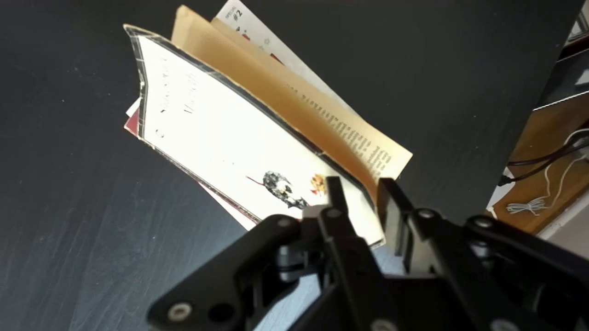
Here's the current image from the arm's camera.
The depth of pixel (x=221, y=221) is 29.2 cm.
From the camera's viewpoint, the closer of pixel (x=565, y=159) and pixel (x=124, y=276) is pixel (x=124, y=276).
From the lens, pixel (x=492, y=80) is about 28.9 cm away.
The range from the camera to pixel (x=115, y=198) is 29.3 cm.
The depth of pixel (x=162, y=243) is 29.2 cm.
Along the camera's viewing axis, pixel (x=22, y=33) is 29.4 cm out.
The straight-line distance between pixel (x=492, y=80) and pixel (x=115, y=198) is 34.1 cm.
